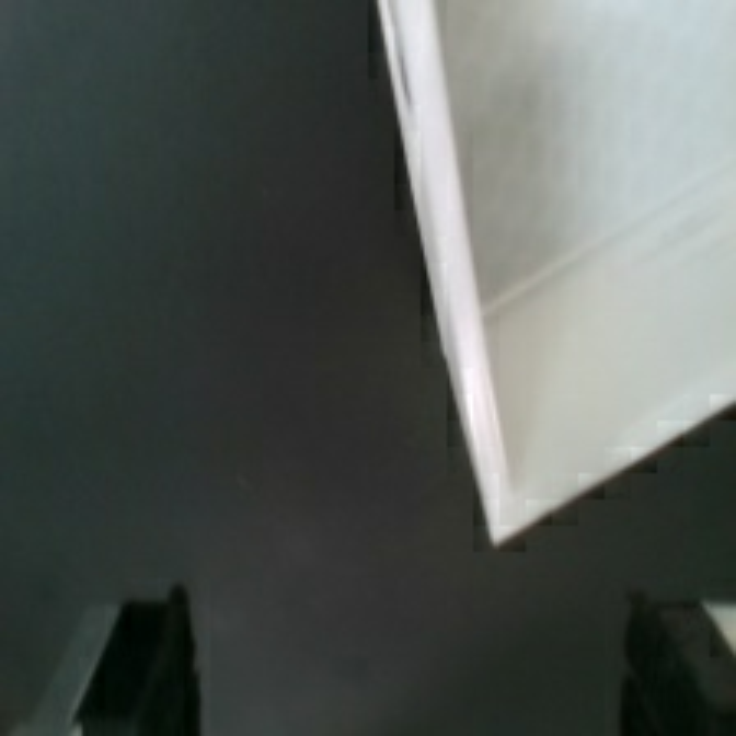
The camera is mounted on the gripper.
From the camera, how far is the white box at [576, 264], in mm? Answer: 126 millimetres
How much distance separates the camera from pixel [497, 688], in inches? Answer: 6.6 inches
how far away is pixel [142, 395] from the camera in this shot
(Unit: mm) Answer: 129 millimetres
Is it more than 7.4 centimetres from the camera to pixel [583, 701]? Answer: yes
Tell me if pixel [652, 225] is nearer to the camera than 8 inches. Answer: yes
